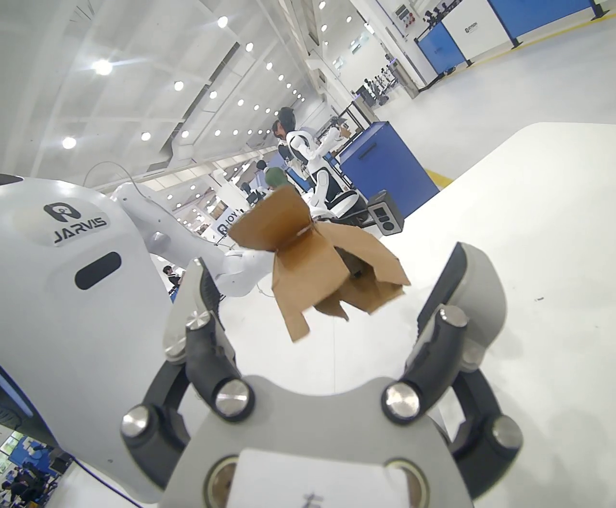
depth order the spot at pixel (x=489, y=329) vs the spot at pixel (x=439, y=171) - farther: spot at pixel (x=439, y=171)
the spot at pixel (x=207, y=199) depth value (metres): 6.2
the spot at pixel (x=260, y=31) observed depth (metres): 4.9
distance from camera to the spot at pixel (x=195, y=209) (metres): 6.0
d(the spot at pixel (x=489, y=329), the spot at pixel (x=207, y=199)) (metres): 6.9
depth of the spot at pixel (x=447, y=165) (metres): 2.2
